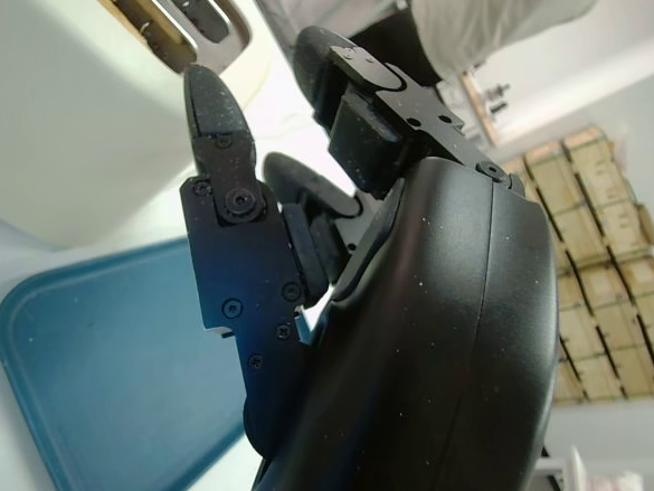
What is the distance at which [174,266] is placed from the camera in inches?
10.38

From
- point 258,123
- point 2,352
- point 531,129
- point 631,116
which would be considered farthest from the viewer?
point 531,129

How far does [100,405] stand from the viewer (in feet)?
0.658

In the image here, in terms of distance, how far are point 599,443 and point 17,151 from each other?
146.26 inches

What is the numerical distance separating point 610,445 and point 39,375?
366.1 centimetres

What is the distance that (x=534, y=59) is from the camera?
2.439 metres

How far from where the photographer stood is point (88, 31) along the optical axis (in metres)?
0.108

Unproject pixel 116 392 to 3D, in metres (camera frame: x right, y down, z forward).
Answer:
(-0.133, 0.092, 0.210)

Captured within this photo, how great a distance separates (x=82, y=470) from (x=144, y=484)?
3.9 centimetres

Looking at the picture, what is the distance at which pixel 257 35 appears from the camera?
0.189 meters

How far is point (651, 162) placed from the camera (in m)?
2.060

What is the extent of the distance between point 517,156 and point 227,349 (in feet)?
9.283

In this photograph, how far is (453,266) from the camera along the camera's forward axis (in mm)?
62

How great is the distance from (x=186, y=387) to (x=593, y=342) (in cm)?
304.5

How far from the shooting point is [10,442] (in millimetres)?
166

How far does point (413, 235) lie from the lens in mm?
64

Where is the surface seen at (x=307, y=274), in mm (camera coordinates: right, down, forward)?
(-4, 7, 77)

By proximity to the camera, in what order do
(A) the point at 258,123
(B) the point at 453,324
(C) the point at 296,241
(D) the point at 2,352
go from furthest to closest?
(A) the point at 258,123, (D) the point at 2,352, (C) the point at 296,241, (B) the point at 453,324

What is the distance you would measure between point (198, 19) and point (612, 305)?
2975 millimetres

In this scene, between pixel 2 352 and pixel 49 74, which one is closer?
pixel 49 74

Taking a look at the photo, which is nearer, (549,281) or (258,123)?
(549,281)

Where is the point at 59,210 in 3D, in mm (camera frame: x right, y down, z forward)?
(-147, -19, 178)

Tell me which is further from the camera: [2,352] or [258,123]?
[258,123]
